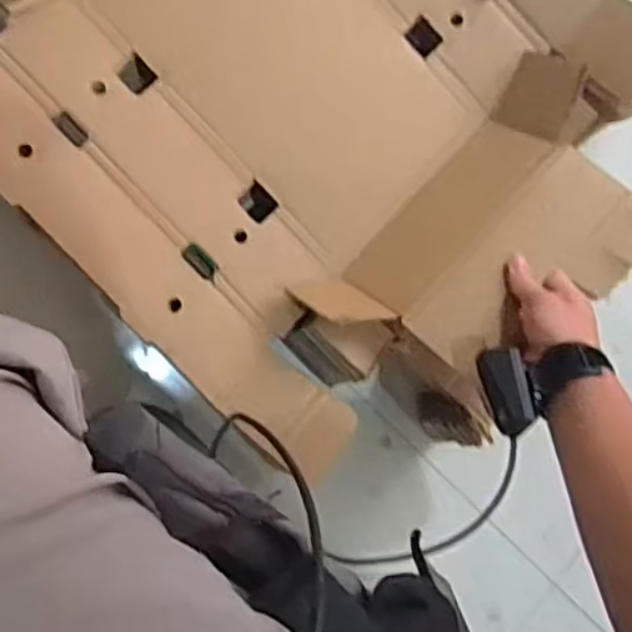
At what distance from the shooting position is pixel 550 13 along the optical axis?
2.710 ft

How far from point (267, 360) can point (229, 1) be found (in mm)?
395

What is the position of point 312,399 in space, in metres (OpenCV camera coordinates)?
(-0.010, 0.075, 0.733)

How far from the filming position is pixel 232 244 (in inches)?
28.66

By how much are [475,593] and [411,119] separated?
22.35 inches

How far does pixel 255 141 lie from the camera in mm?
823

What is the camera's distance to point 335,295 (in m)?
0.733

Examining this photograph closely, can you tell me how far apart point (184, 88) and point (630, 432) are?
1.800 feet

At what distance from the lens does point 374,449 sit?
2.923ft

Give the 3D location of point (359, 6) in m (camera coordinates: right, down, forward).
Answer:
(0.040, -0.322, 0.765)

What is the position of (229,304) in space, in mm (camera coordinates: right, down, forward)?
(-89, -15, 723)

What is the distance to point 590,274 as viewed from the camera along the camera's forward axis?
821 millimetres

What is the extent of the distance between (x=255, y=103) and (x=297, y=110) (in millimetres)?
49

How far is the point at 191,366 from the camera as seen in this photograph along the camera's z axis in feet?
2.308

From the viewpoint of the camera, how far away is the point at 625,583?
540 millimetres

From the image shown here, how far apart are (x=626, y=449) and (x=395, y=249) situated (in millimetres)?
278

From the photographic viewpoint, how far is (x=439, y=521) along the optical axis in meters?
0.921

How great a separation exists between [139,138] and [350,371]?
0.307m
